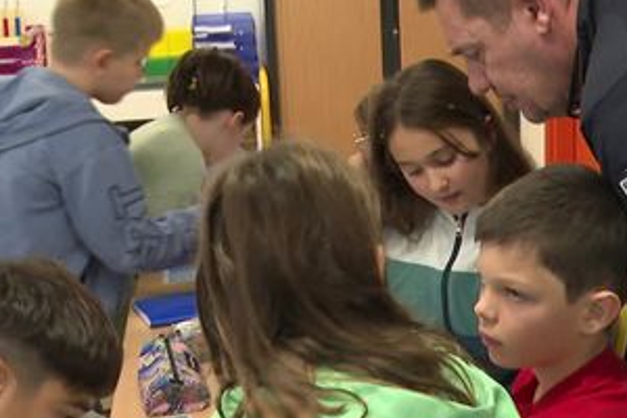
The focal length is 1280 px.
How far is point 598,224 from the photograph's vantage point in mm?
1610

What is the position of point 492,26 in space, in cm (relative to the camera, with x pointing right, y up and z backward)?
(23, 23, -161)

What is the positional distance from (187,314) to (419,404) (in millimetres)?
1558

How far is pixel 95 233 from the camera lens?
101 inches

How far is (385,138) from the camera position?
7.44 ft

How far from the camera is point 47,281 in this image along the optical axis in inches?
70.8

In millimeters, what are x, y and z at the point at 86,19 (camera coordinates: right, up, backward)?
(-469, 392, -2706)

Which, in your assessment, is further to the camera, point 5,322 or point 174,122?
point 174,122

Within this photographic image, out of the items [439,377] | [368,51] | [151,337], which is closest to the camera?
[439,377]

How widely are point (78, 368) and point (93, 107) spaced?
1.02 m

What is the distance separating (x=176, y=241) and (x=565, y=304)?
46.0 inches

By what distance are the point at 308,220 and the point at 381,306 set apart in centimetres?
11

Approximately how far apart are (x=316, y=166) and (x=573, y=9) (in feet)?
1.61

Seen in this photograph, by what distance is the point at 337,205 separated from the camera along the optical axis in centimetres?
123

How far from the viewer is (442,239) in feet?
7.49

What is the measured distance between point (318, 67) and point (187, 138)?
302cm

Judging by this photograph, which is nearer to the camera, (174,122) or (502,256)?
(502,256)

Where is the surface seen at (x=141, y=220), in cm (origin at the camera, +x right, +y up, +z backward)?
(-34, -2, -258)

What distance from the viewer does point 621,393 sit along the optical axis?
5.08 ft

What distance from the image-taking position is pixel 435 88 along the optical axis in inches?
86.3

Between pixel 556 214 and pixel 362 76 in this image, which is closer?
pixel 556 214

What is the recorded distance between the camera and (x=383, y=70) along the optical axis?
5.85 metres

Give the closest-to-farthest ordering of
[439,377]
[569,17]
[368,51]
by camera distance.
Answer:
1. [439,377]
2. [569,17]
3. [368,51]
